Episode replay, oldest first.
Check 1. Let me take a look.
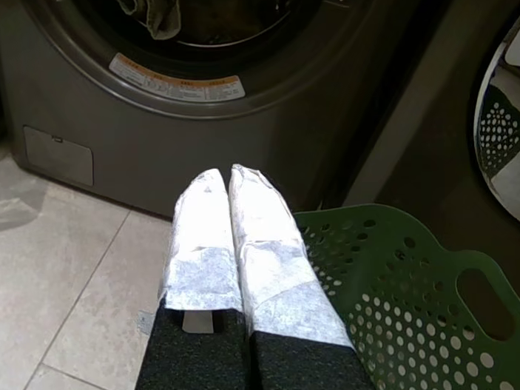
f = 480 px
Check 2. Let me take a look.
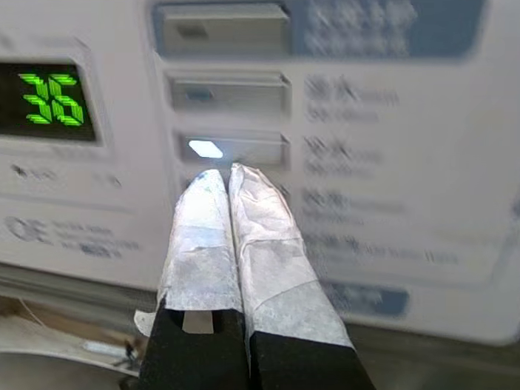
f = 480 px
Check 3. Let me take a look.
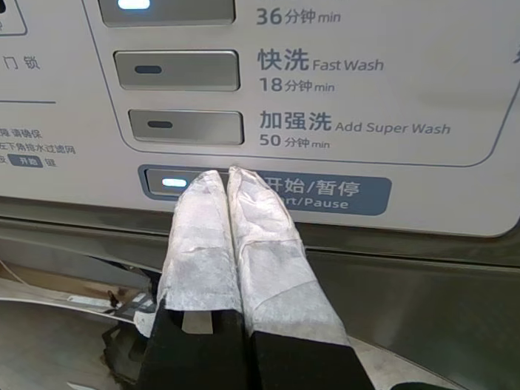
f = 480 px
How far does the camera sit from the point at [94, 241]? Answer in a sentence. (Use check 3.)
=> The point at [94, 241] appears at a camera distance of 0.165m.
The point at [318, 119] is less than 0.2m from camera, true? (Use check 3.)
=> yes
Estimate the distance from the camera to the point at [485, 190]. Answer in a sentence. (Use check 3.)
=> The z-distance from the camera to the point at [485, 190] is 0.128m.
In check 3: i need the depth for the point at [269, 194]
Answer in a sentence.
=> Judging by eye, the point at [269, 194] is 0.122m from the camera.
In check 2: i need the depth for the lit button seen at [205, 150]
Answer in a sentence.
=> From where the picture was taken, the lit button seen at [205, 150] is about 0.131m away.
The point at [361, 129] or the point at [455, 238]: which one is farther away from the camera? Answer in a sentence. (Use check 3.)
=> Ranking the point at [361, 129] and the point at [455, 238] by depth, the farther comes out as the point at [455, 238].
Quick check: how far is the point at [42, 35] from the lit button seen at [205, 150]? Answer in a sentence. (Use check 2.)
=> The direct distance between the point at [42, 35] and the lit button seen at [205, 150] works out to 0.052m.
